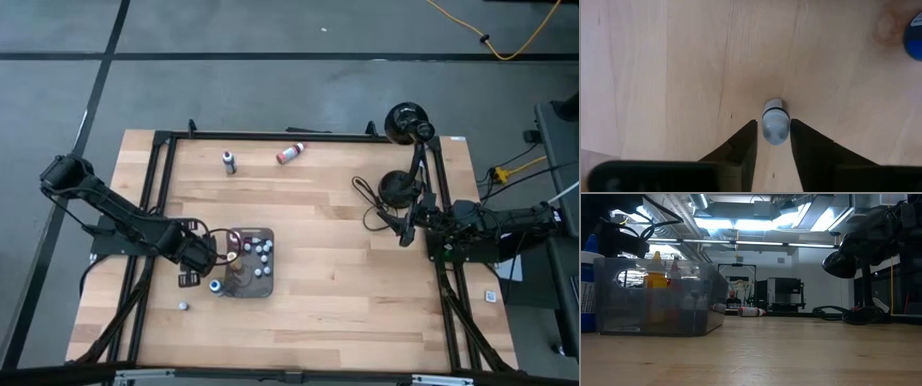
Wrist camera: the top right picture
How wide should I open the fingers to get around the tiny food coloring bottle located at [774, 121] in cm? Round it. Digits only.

2

